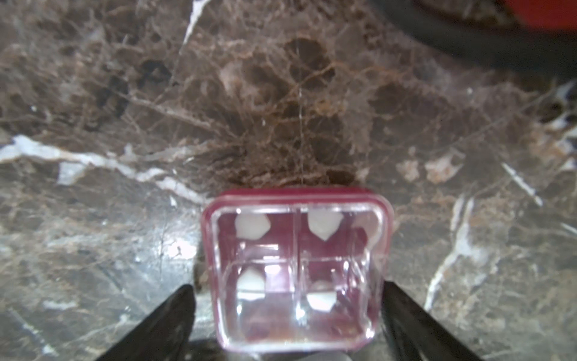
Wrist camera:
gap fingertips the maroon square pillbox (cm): 1.2
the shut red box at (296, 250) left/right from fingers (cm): right 0.3
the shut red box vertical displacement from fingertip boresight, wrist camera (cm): up 2.2
